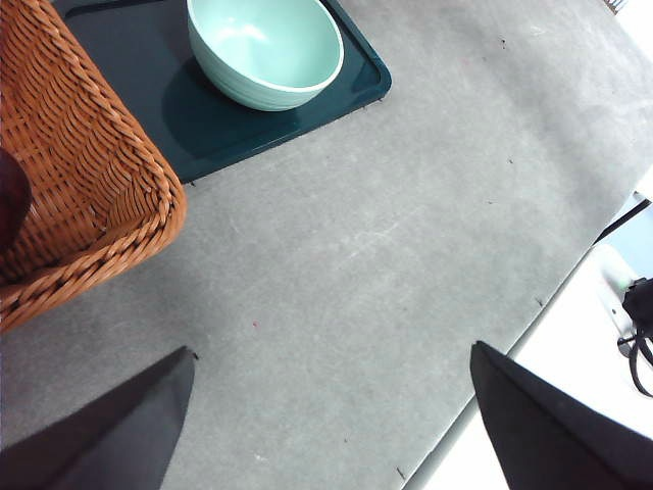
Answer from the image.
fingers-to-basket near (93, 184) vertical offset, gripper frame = Up by 0.8 cm.
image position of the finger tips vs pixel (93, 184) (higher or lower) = Lower.
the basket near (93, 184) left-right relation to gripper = Left.
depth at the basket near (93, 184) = 27.9 cm.
